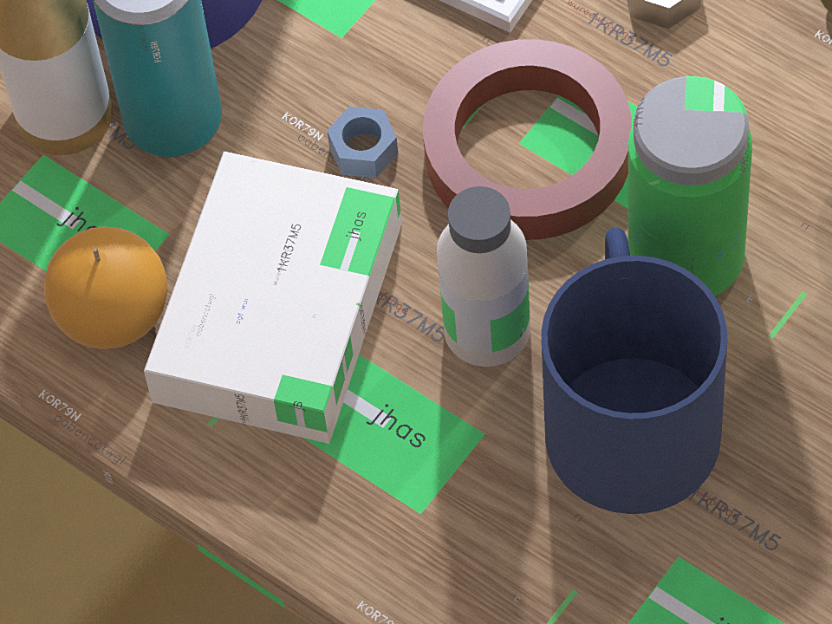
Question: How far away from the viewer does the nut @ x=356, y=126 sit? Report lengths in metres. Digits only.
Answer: 1.73

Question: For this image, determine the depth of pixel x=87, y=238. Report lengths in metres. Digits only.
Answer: 1.65

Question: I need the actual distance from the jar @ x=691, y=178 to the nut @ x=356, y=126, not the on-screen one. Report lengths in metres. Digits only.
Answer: 0.23

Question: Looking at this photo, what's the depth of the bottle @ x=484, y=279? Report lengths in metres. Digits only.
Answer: 1.59

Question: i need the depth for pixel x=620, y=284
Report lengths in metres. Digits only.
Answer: 1.59

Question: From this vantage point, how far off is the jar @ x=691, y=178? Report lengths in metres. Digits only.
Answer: 1.57

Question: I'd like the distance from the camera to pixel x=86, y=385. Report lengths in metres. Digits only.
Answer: 1.67

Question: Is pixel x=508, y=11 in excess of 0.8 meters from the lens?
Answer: Yes

